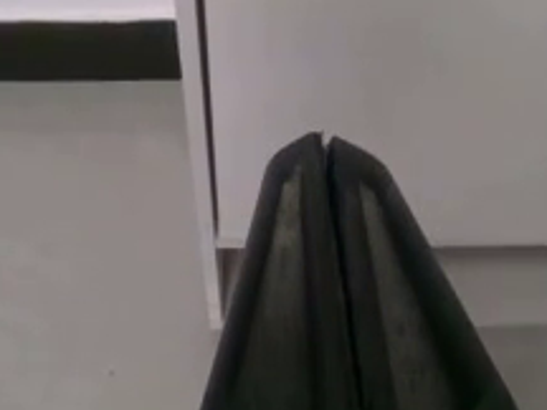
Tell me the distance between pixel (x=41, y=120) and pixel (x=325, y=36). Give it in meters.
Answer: 0.403
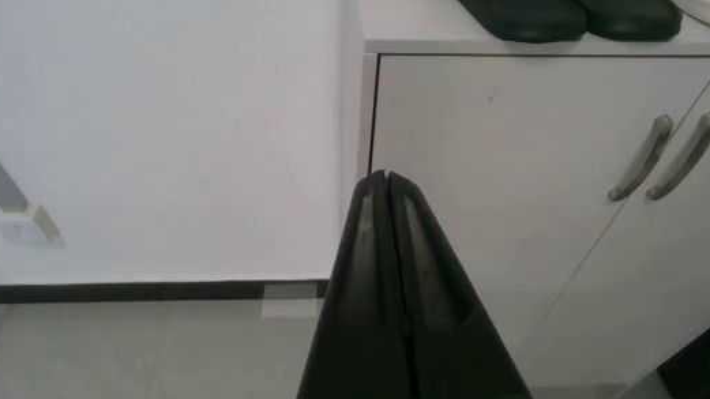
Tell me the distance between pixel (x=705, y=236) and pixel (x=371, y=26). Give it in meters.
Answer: 0.407
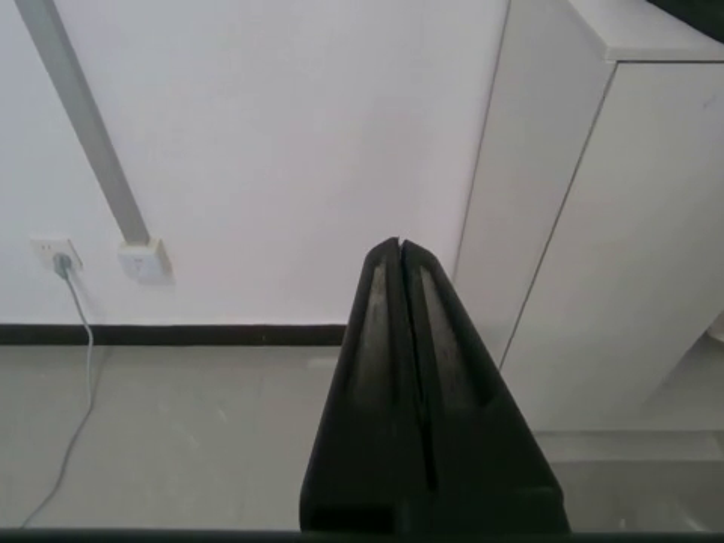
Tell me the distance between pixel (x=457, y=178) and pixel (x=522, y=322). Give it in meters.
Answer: 0.264
